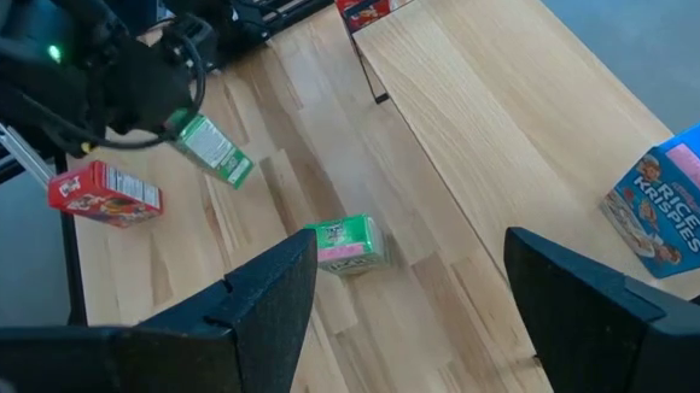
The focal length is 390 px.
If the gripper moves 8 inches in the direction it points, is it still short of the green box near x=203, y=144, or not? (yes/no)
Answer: Yes.
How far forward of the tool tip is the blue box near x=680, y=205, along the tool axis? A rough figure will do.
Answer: Around 5 inches.
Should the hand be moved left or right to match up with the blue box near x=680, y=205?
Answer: Right.
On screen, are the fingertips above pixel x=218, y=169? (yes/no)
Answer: No.
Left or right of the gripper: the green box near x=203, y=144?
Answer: Left.
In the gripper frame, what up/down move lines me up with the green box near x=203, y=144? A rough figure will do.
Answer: 3 inches down.
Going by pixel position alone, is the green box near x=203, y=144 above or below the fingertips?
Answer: Above.
